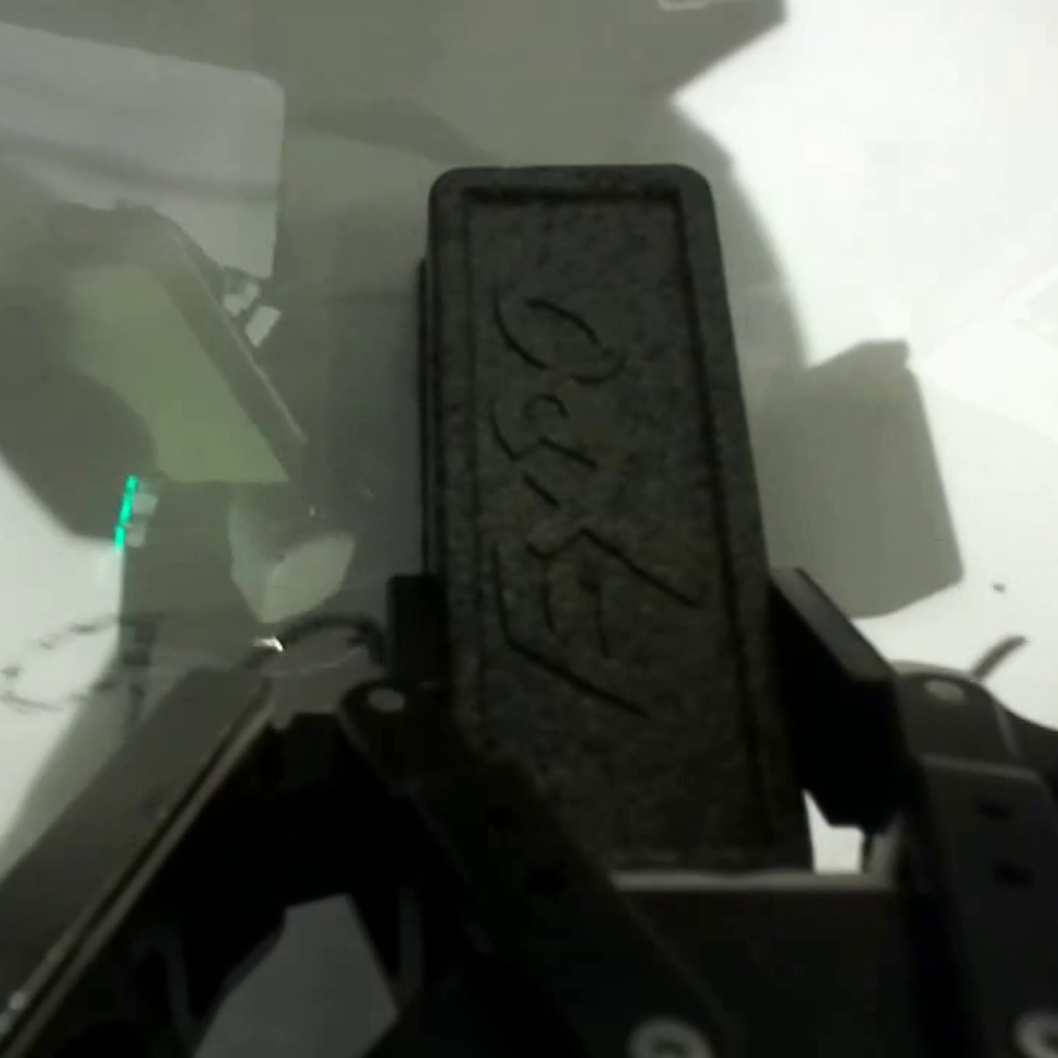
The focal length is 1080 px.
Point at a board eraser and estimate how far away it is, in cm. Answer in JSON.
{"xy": [592, 441], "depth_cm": 16.0}
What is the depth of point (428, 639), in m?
0.14
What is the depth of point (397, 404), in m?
0.20
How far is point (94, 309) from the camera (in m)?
0.20
